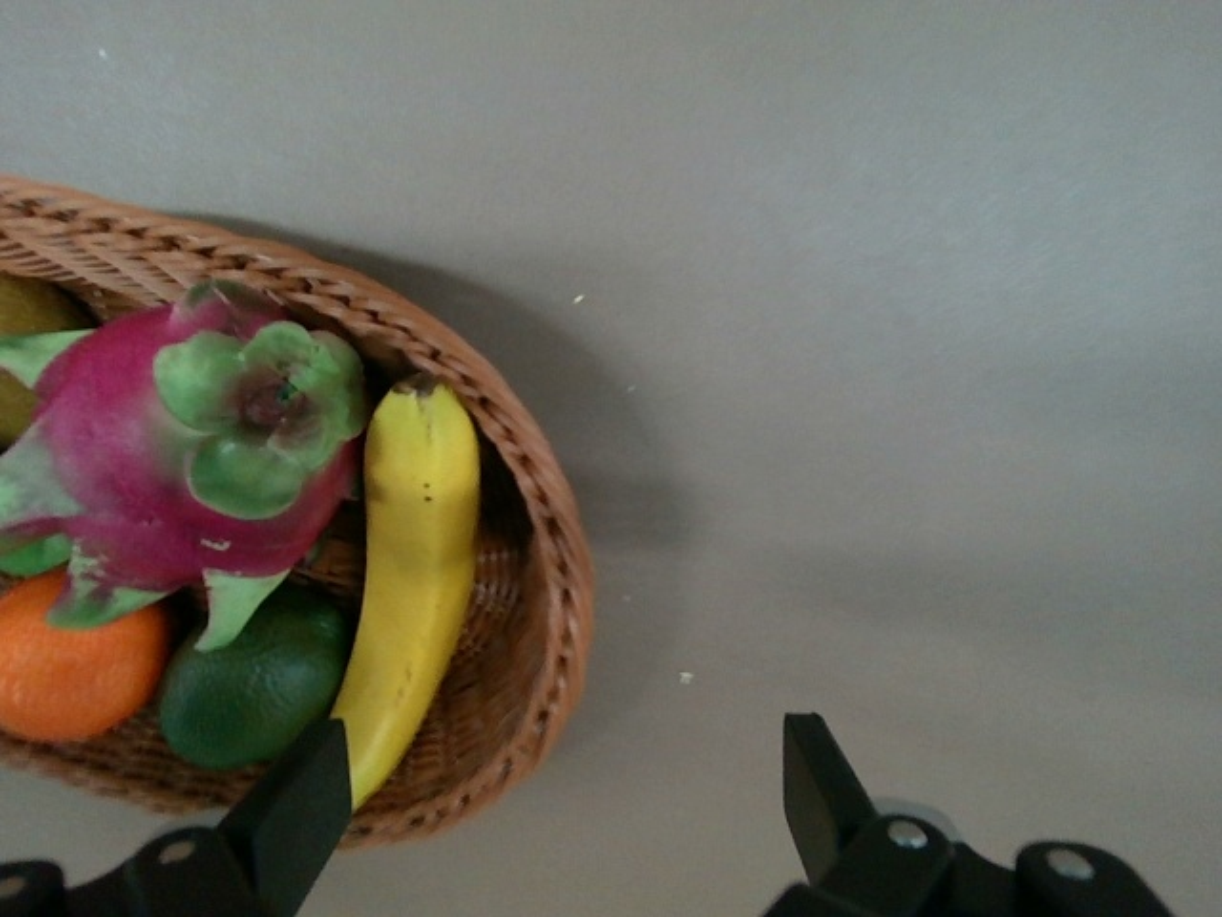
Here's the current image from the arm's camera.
Would the yellow banana make it through a 0.6 in-wide passage?
no
